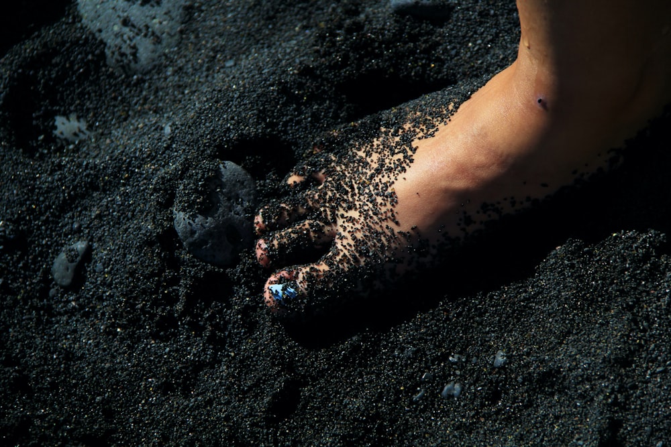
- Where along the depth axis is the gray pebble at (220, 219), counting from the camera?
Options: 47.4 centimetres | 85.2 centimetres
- 47.4 centimetres
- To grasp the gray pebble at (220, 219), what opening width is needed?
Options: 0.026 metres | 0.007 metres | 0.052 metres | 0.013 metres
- 0.052 metres
